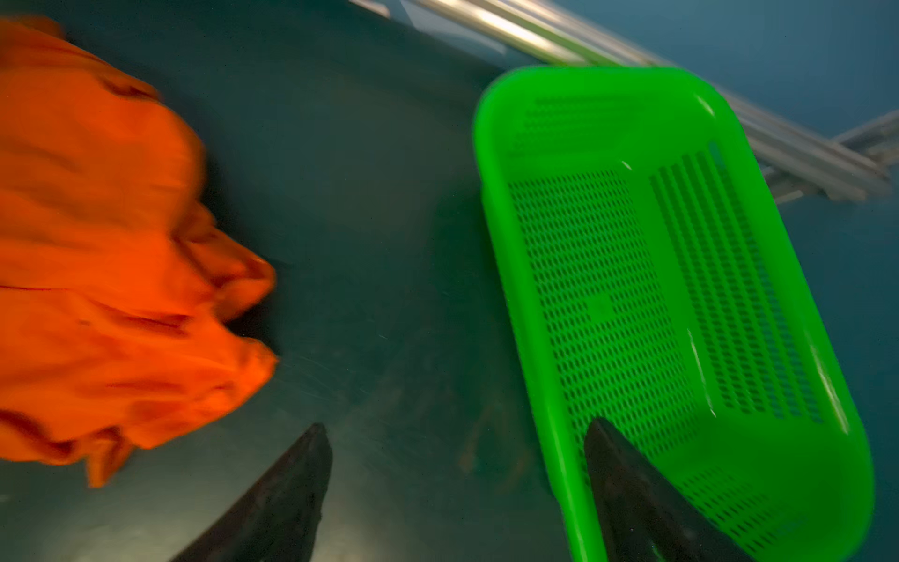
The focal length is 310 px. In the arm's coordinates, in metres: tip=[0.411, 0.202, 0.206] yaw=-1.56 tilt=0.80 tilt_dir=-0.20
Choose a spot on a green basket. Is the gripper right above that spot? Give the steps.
Green basket: at (501, 243)
Where the gripper would land: (399, 400)
Error right in the picture ≈ 0.056 m
Error up in the picture ≈ 0.098 m
Picture right, in the arm's axes = (cos(yaw), sin(yaw)) = (cos(-1.56), sin(-1.56)) = (0.011, -1.000)
Picture up, in the arm's axes = (-sin(yaw), cos(yaw)) = (1.000, 0.011)
Move = error right × picture right + error up × picture up = 0.056 × (0.011, -1.000) + 0.098 × (1.000, 0.011) = (0.099, -0.055) m
New position = tip + move = (0.411, 0.202) + (0.099, -0.055) = (0.510, 0.147) m
Length of the move = √(0.099² + (-0.055)²) = 0.113 m
Lined up (within 0.02 m)? 0.113 ≥ 0.02, so no
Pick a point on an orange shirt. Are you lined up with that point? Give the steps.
Orange shirt: at (97, 267)
Where the gripper would land: (399, 400)
Error right in the picture ≈ -0.185 m
Error up in the picture ≈ 0.077 m
Picture right, in the arm's axes = (cos(yaw), sin(yaw)) = (cos(-1.56), sin(-1.56)) = (0.011, -1.000)
Picture up, in the arm's axes = (-sin(yaw), cos(yaw)) = (1.000, 0.011)
Move = error right × picture right + error up × picture up = -0.185 × (0.011, -1.000) + 0.077 × (1.000, 0.011) = (0.075, 0.186) m
New position = tip + move = (0.411, 0.202) + (0.075, 0.186) = (0.486, 0.388) m
Length of the move = √(0.075² + 0.186²) = 0.201 m
Lined up (within 0.02 m)? 0.201 ≥ 0.02, so no
